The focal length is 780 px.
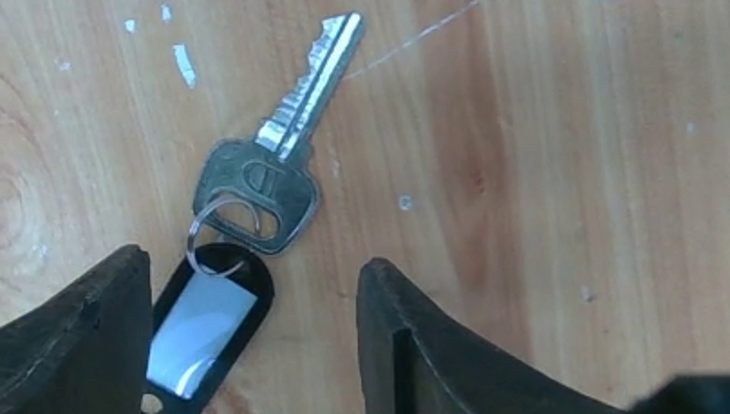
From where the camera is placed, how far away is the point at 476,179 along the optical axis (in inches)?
6.57

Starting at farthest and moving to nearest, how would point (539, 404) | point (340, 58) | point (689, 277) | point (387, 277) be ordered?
point (689, 277) > point (340, 58) > point (387, 277) > point (539, 404)

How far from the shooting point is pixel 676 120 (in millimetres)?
168

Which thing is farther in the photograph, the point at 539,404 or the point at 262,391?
the point at 262,391

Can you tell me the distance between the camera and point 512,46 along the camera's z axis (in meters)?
0.16

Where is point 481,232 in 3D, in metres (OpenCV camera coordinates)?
(0.024, 0.005, 0.170)

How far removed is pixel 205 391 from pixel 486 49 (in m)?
0.10

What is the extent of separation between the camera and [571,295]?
0.578 ft

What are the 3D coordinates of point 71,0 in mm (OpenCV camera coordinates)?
(-59, -41, 149)

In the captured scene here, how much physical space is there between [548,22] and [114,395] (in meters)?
0.11

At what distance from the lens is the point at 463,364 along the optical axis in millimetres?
91

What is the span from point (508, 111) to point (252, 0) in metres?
0.06

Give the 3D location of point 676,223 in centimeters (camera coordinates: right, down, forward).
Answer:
(6.6, 0.3, 17.4)

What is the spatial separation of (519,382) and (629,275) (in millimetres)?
99

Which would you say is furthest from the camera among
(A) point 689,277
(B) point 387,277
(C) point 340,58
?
(A) point 689,277

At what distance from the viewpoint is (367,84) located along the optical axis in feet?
0.52

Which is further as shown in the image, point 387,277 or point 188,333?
point 188,333

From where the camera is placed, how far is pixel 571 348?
0.589 feet

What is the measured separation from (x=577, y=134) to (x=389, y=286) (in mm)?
66

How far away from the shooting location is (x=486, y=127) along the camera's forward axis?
164mm

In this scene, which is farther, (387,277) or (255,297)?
(255,297)

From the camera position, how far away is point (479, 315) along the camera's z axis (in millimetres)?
175
